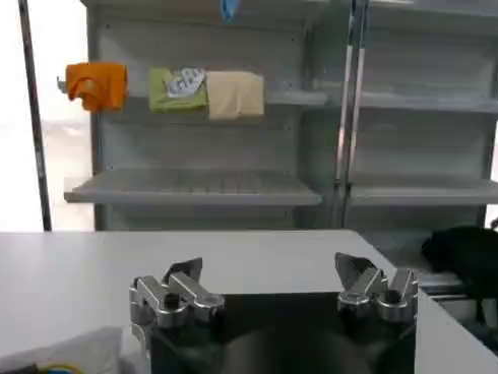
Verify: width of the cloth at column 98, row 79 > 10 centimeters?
Yep.
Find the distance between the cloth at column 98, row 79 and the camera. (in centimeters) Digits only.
106.5
